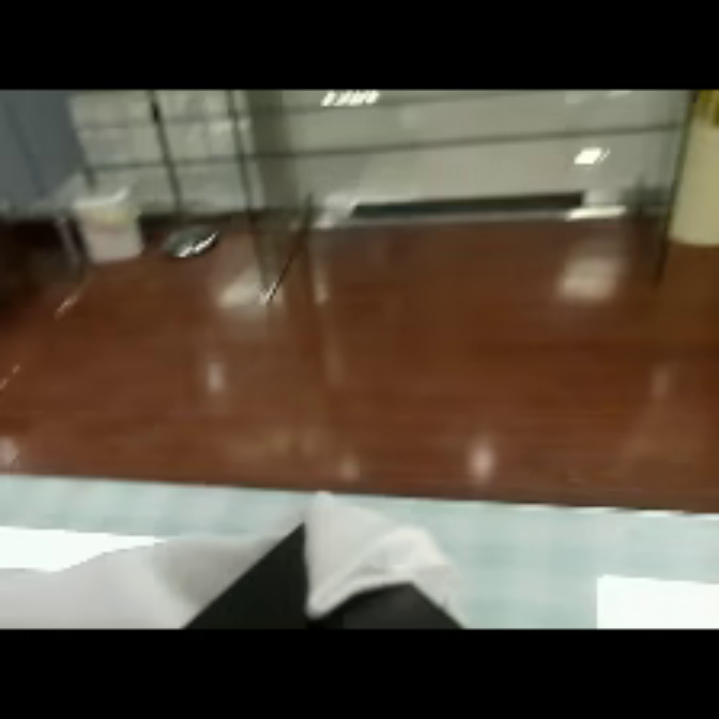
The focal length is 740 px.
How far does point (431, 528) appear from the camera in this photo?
768 mm
